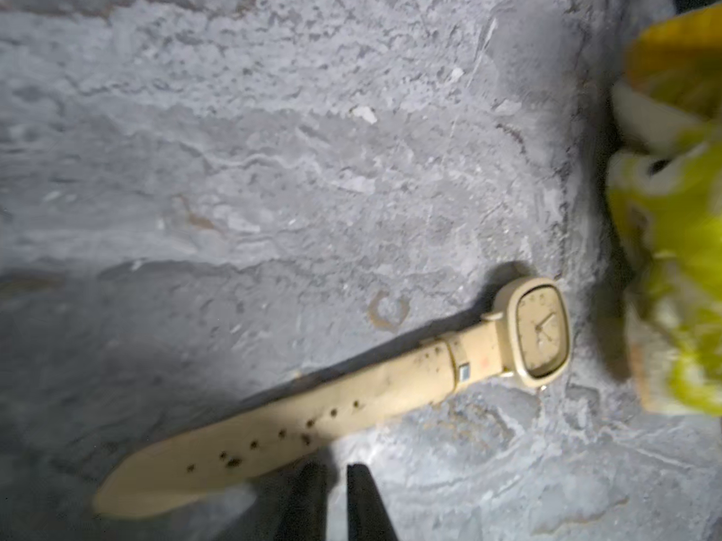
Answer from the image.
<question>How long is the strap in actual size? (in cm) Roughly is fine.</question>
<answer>12 cm.</answer>
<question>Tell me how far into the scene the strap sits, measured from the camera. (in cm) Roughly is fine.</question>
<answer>9 cm.</answer>
